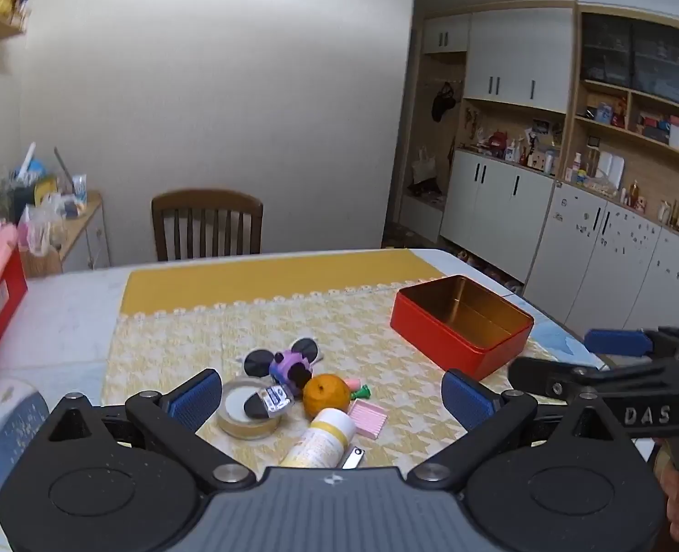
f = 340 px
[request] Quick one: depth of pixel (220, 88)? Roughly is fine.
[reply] ~113 centimetres
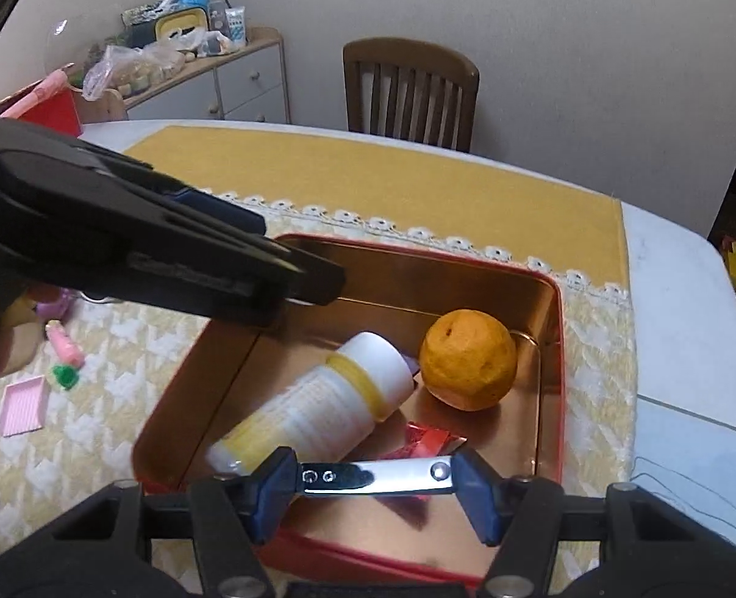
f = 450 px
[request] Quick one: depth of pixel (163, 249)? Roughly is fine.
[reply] ~9 centimetres
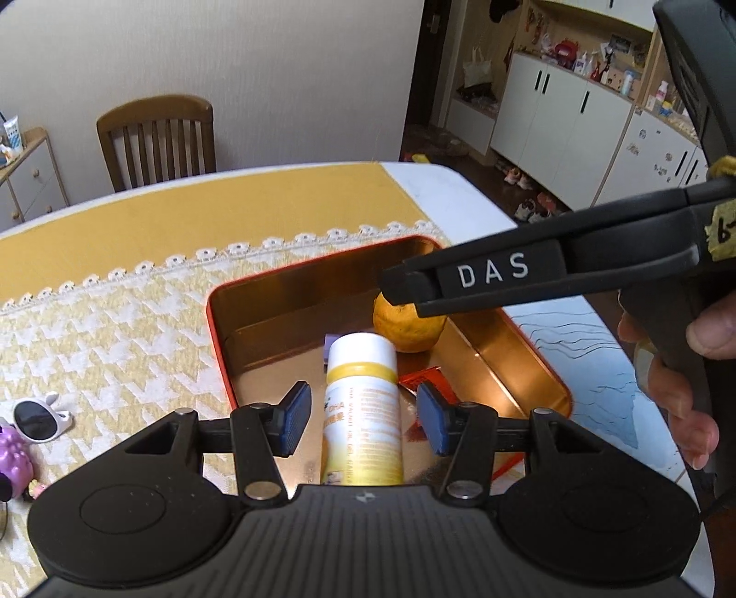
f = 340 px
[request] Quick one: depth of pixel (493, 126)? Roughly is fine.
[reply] ~221 centimetres
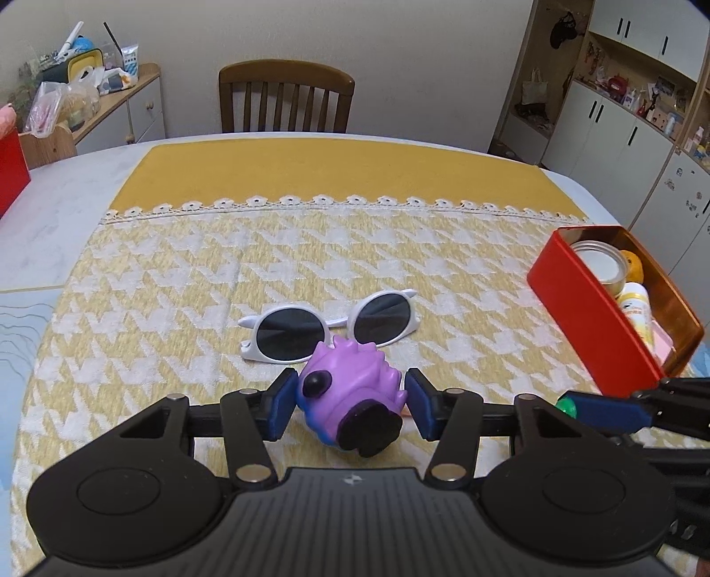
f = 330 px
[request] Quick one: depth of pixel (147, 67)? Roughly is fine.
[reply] ~71 centimetres
